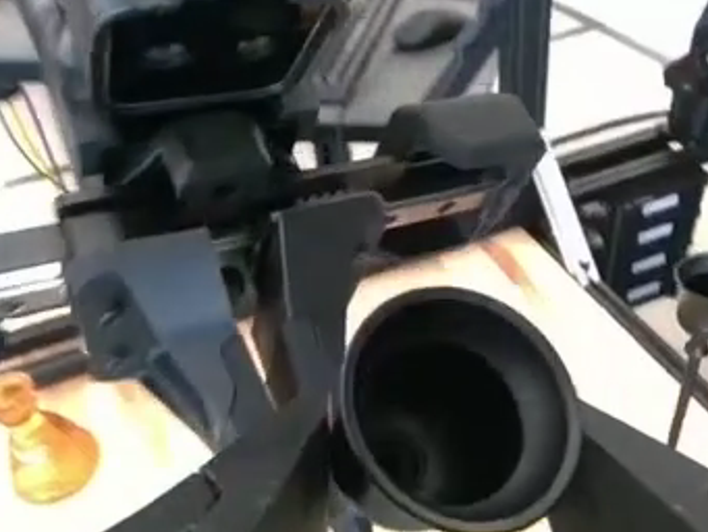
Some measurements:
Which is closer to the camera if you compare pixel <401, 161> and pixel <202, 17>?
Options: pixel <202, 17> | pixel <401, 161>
pixel <202, 17>

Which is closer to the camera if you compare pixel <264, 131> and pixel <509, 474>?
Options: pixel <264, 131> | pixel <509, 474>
pixel <509, 474>

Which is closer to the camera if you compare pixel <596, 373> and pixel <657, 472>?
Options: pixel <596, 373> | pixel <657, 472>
pixel <657, 472>

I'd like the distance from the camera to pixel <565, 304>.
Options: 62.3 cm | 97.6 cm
62.3 cm

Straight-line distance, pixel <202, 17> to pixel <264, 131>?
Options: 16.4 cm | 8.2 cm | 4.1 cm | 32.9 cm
4.1 cm

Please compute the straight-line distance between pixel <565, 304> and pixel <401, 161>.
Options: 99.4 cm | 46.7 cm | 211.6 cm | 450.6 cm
46.7 cm

